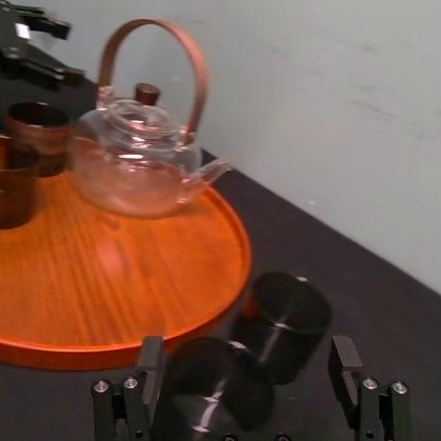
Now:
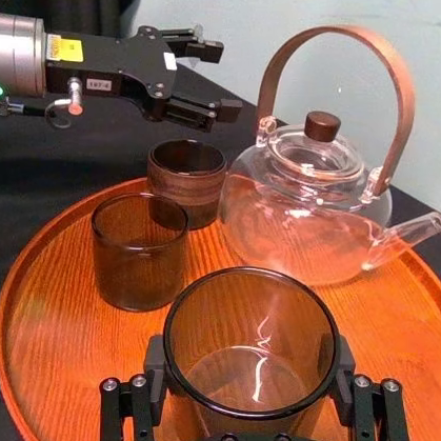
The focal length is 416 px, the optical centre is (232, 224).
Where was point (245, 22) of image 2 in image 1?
[96, 14]
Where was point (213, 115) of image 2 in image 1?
[60, 78]
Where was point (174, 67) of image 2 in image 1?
[27, 37]
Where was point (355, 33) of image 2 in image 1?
[164, 25]
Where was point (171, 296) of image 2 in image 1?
[24, 219]
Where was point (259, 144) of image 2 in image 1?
[99, 108]
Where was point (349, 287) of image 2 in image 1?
[170, 218]
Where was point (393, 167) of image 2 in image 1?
[195, 124]
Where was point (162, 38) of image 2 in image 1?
[16, 11]
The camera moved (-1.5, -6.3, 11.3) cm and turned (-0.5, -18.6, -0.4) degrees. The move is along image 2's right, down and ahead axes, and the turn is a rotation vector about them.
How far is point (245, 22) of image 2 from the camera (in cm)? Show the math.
Match in image 1: (96, 14)
Lens distortion: small
Without the rotation = (96, 14) rotated by (0.5, 18.6, 0.4) degrees = (237, 19)
Parallax in x = 237 - 245 = -8 px, too small to triangulate
Depth ≈ 67.0 cm
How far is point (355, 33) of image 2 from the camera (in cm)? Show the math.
Match in image 1: (164, 25)
Lens distortion: small
Without the rotation = (164, 25) rotated by (0.5, 18.6, 0.4) degrees = (302, 20)
Parallax in x = 302 - 355 = -53 px
Pixels from centre = 302 - 232 = 70 px
Depth = (focal length × move right - pixels from centre × move ahead) / parallax = (416 × (-1.5) - 70 × 11.3) / (-53) = (-624 - 791) / (-53) = -1415 / (-53) = 26.7 cm
